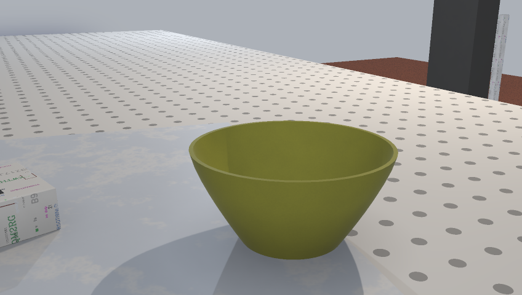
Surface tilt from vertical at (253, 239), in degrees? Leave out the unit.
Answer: 31
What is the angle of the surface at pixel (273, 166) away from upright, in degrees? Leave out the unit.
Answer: 28
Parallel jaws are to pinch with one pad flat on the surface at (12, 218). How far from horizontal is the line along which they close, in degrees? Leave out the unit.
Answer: 0
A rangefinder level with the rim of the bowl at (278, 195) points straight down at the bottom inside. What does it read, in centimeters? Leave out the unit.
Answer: 5.2
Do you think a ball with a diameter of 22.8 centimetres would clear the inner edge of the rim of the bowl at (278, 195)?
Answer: No
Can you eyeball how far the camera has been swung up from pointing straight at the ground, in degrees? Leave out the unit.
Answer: 73
